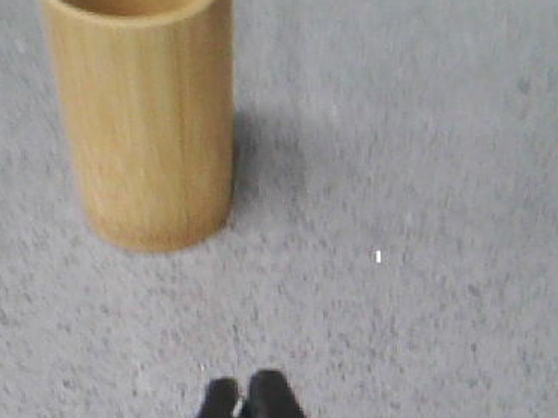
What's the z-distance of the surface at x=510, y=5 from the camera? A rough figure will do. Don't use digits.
fifty-five centimetres
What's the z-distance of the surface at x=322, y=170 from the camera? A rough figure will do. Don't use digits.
forty-two centimetres
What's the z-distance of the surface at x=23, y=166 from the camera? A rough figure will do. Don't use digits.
forty centimetres
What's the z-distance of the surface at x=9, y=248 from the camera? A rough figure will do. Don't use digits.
thirty-six centimetres
